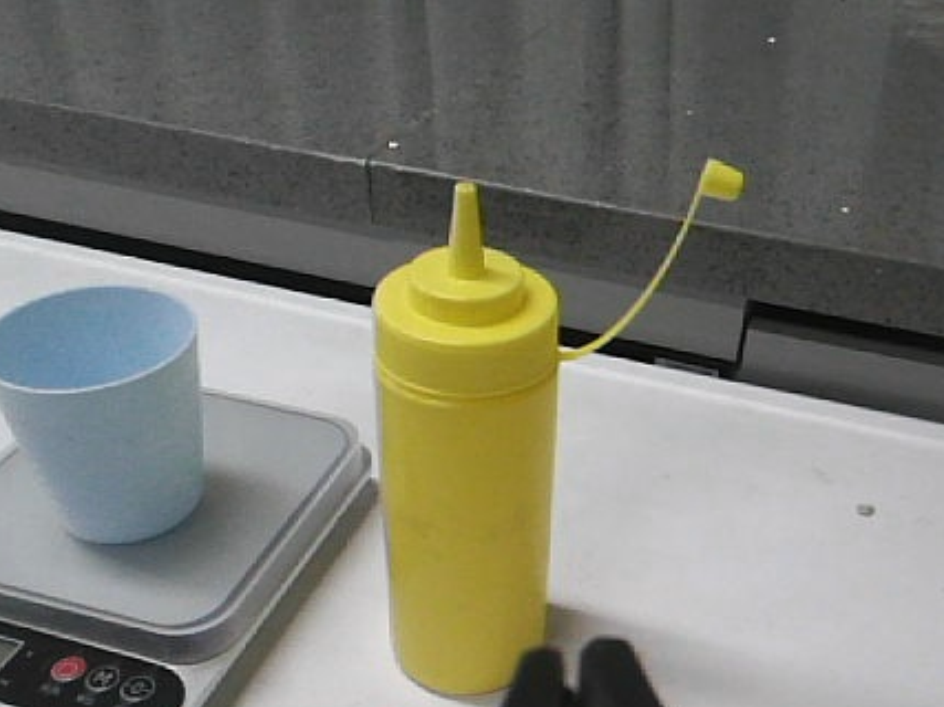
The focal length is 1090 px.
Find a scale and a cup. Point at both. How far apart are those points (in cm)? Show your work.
Scale: pixel (38, 650), depth ≈ 41.0 cm
Cup: pixel (87, 367), depth ≈ 43.0 cm
Gap in the image plane ≈ 10.7 cm
Depth gap = 43.0 − 41.0 = 2.0 cm
Distance = √(gap in the image plane² + depth gap²) = √(10.7² + 2.0²) = 10.9 cm
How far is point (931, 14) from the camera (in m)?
0.93
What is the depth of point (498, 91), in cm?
71.6
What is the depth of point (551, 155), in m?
0.63
